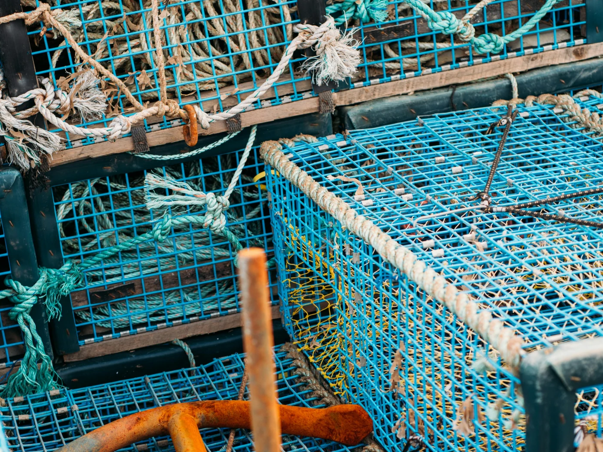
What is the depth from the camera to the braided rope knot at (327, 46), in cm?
265.2
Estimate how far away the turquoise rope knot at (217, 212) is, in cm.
273.6
